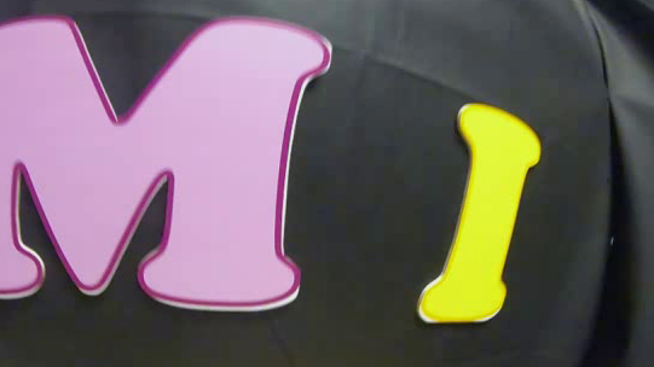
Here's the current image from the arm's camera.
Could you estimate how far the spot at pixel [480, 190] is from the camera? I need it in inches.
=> 17.5in
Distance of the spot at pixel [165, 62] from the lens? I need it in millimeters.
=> 301mm
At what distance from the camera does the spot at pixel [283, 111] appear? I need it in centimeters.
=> 34.0cm
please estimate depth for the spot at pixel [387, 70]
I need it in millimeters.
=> 394mm
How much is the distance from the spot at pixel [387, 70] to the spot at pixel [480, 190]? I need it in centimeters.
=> 19.0cm
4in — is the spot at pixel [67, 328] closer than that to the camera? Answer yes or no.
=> no
